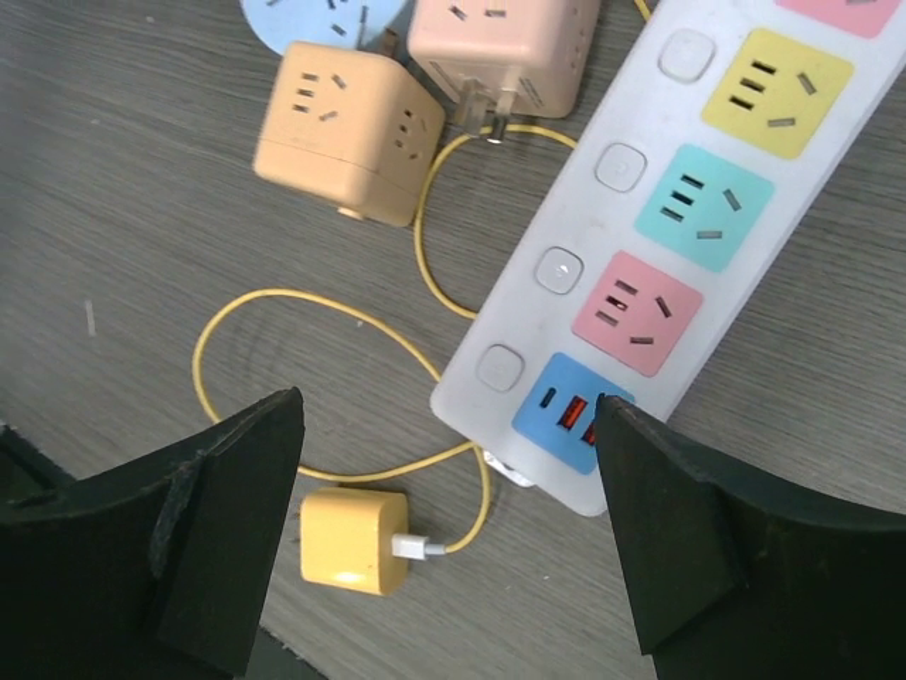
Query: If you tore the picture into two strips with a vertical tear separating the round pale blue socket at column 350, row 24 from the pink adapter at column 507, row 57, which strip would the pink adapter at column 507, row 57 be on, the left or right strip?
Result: Right.
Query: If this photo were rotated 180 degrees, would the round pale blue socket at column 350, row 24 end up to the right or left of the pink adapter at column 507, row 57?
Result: Right.
